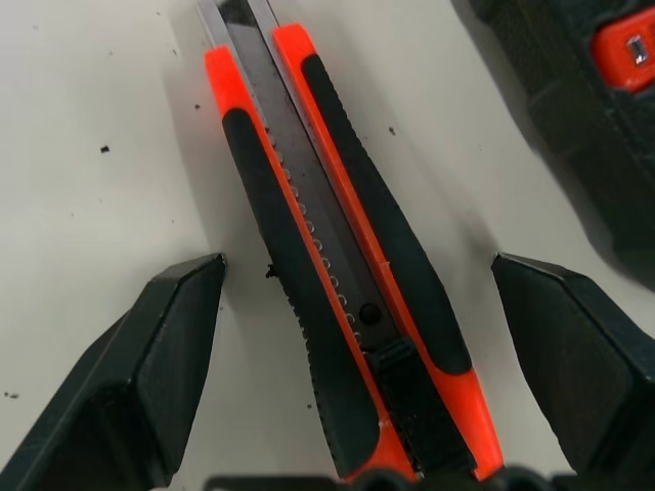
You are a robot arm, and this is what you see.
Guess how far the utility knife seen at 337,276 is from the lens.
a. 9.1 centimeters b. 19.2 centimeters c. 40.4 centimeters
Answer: a
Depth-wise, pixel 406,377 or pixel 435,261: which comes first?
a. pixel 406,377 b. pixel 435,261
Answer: a
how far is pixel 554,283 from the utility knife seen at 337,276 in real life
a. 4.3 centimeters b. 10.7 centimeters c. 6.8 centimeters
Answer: a
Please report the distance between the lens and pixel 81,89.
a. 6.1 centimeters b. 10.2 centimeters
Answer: b
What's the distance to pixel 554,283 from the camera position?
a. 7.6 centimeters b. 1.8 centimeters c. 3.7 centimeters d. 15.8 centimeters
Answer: a
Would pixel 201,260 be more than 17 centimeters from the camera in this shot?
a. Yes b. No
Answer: b
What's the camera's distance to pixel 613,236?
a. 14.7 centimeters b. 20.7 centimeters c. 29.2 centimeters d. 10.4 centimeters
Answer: d
